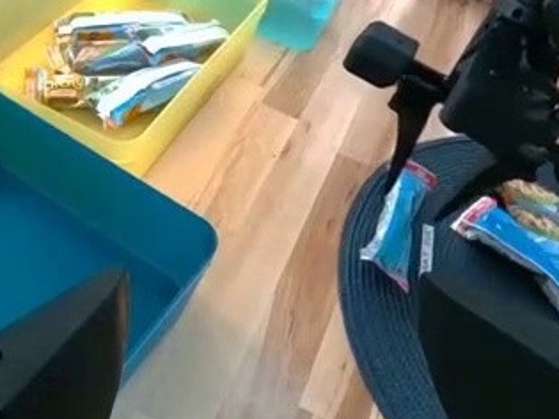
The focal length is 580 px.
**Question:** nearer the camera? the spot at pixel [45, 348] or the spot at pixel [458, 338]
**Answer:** the spot at pixel [45, 348]

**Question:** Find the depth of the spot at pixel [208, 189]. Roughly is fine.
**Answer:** 0.45 m

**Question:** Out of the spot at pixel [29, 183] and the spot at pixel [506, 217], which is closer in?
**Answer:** the spot at pixel [29, 183]

